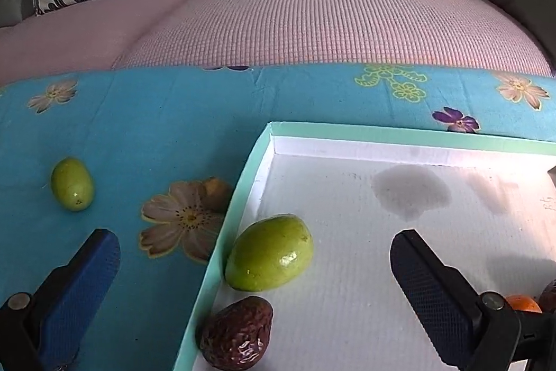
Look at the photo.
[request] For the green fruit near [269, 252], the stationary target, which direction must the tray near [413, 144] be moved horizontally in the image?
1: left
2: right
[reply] 1
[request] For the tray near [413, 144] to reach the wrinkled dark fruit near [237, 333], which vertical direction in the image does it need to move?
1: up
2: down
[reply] 2
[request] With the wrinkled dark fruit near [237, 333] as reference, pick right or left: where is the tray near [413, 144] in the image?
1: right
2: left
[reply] 1
